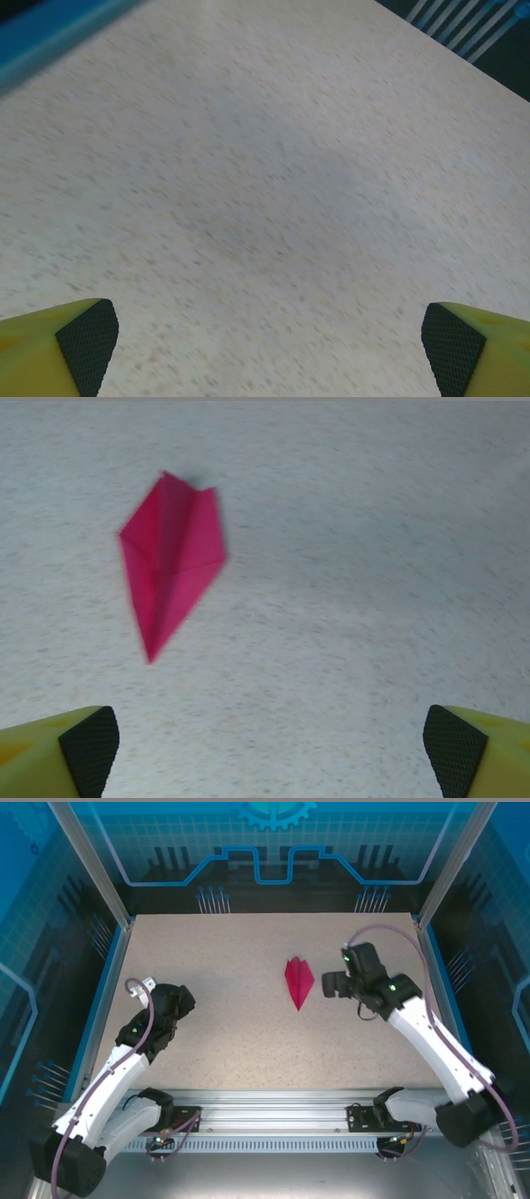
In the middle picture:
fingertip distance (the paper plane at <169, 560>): 27.3 centimetres
